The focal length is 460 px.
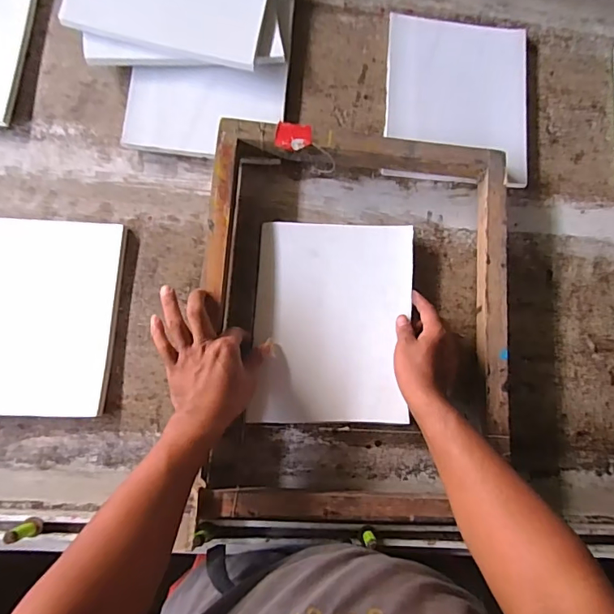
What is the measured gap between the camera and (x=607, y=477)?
0.58 metres

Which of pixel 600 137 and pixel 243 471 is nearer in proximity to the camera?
pixel 243 471

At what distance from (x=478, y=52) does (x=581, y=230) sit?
0.32 m

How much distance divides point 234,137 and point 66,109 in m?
0.25

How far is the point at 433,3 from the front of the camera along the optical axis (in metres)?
0.73

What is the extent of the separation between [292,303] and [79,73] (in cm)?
44.3

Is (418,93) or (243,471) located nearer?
(243,471)

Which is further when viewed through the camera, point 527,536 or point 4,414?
point 4,414

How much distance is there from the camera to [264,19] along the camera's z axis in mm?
689

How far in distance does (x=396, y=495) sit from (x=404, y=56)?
634 mm

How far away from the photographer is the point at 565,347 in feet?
2.03

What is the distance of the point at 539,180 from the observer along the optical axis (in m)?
0.67

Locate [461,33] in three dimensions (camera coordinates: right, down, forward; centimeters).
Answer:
(24.2, -42.2, 70.5)

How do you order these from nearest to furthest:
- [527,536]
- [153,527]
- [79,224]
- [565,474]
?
[527,536] → [153,527] → [565,474] → [79,224]

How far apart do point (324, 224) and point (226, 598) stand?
45.3 centimetres

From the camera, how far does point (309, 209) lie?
26.36 inches

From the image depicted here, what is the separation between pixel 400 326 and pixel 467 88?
388 millimetres

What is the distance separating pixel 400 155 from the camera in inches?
25.01

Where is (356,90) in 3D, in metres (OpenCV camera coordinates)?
(0.080, -0.326, 0.704)

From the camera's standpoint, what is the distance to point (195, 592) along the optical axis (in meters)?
0.54

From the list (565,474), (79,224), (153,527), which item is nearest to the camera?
(153,527)

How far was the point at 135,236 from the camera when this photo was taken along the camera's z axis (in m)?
0.66

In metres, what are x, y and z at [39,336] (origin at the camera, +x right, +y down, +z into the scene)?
(-0.330, 0.038, 0.624)
